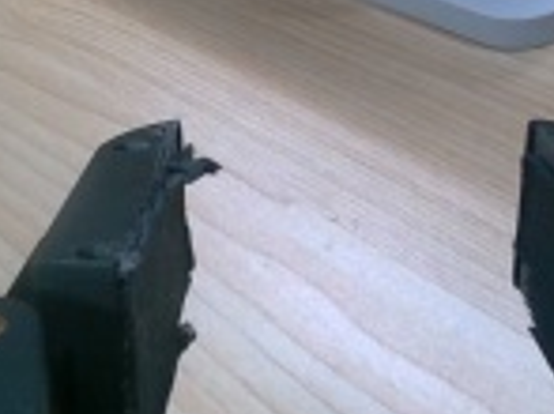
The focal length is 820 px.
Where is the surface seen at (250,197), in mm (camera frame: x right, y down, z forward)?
(-7, -3, 224)

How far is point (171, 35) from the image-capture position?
0.261 metres

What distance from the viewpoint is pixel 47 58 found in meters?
0.270

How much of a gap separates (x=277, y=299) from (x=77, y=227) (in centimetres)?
13.2

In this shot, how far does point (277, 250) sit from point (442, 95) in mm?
63

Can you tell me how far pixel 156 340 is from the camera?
0.276ft

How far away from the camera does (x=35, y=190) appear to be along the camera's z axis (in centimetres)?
24.3

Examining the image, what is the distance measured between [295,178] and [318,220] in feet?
0.049

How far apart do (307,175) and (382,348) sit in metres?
0.053

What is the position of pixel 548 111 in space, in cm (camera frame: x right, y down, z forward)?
(7.2, -2.6, 21.5)

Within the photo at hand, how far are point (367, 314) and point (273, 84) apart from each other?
0.257 ft

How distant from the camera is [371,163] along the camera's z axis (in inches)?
8.68

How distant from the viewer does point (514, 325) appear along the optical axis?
0.624ft

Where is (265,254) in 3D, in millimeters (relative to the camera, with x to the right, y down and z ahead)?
(-3, 12, 215)

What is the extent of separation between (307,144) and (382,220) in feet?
0.107

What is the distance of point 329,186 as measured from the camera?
0.721 ft

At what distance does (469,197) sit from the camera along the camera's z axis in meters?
0.209

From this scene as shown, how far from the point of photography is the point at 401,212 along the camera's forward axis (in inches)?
8.31
